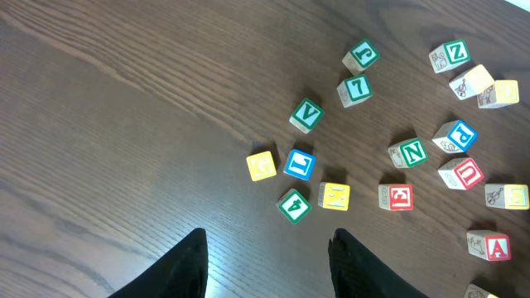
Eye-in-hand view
Determine whether the yellow cube near (260, 161) is within 30 centimetres of the end-effector fingertips.
[A] Yes
[B] No
A
Robot, is the blue-faced cube near (301, 161) under 10 centimetres from your finger tips?
[A] Yes
[B] No
B
